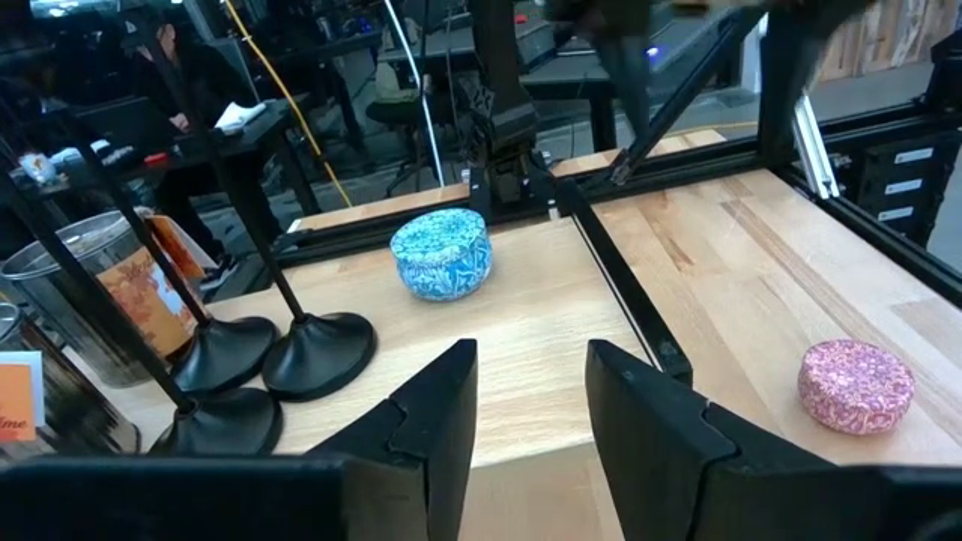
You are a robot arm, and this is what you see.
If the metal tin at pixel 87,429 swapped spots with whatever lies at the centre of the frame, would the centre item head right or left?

left

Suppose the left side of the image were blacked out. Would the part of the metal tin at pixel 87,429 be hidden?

yes

